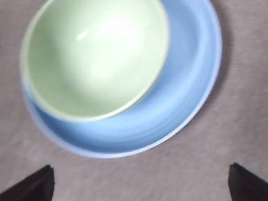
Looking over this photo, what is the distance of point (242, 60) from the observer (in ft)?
1.007

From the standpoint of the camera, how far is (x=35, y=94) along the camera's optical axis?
0.305 meters

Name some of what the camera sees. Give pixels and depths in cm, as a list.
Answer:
- plate (193, 64): 31.6 cm
- bowl (93, 45): 35.3 cm

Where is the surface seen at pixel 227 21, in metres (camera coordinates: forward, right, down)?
(0.322, 0.094, -0.079)

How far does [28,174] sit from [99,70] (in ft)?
0.427

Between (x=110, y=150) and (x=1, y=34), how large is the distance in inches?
8.27

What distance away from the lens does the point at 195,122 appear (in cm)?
30.3

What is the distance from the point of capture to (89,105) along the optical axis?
1.053 feet

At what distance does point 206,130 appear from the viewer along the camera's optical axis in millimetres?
298

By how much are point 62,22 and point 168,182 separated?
19.6 centimetres

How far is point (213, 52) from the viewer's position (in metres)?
0.297

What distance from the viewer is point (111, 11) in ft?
1.108

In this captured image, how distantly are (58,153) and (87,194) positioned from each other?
0.053 meters

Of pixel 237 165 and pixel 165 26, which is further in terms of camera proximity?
pixel 165 26

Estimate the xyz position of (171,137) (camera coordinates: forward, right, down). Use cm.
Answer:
(30.6, 3.6, 3.6)

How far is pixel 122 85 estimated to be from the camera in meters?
0.330

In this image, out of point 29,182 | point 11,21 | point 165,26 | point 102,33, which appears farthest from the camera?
point 11,21

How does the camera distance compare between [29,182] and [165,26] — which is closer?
[29,182]
